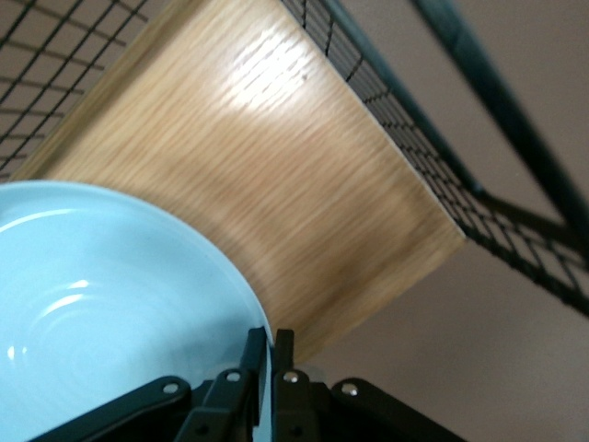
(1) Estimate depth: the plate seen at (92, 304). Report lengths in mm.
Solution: ~161 millimeters.
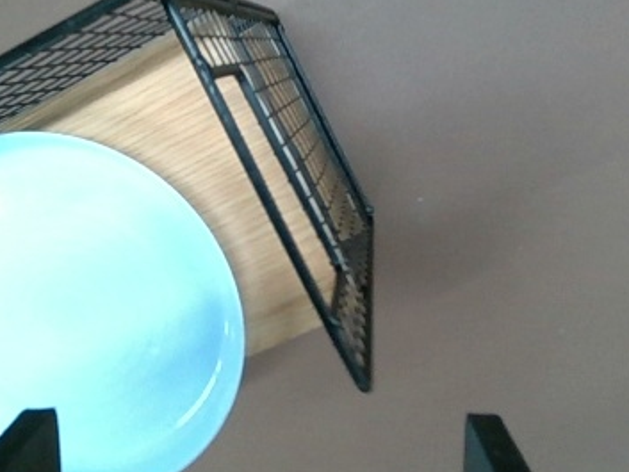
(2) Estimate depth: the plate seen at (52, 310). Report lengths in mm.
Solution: ~348 millimeters.
